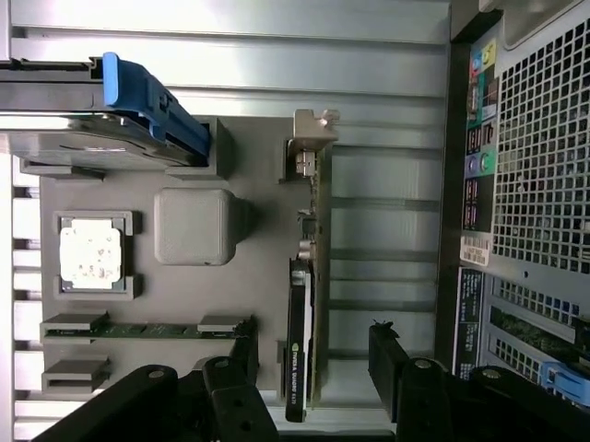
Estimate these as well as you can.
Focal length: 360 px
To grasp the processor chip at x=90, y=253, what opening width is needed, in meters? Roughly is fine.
0.04 m
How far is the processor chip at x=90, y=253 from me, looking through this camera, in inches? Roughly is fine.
10 in
